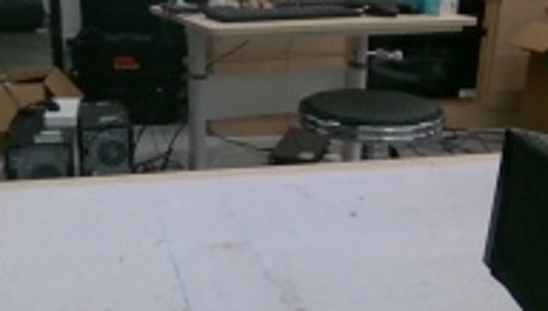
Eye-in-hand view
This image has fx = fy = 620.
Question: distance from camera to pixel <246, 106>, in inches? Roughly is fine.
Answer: Pixel <246, 106> is at a depth of 103 in.

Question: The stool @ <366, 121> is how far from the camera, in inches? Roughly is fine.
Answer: In camera coordinates, the stool @ <366, 121> has a depth of 52 in.

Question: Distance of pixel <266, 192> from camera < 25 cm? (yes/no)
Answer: No

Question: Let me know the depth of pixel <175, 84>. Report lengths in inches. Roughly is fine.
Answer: Measured from the camera, pixel <175, 84> is 114 in away.

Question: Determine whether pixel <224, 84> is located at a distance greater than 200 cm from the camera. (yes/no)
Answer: Yes

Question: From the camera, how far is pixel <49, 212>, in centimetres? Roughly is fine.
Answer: The camera sees pixel <49, 212> at a depth of 44 cm.

